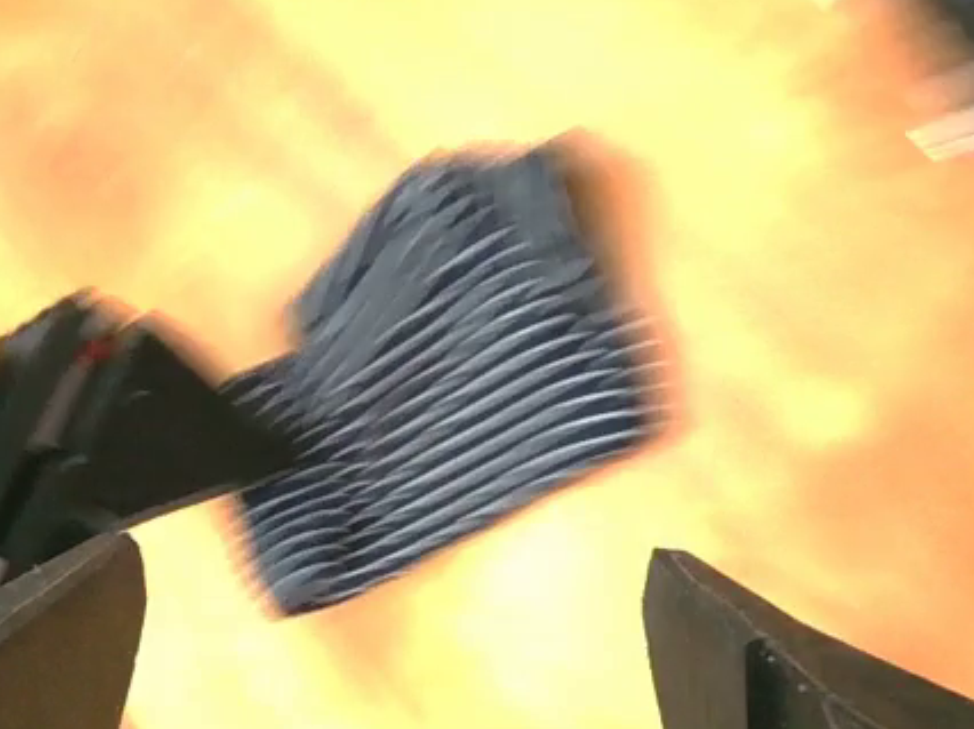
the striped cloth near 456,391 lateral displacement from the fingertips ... right: 1.4cm
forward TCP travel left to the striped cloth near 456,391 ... 12.9cm
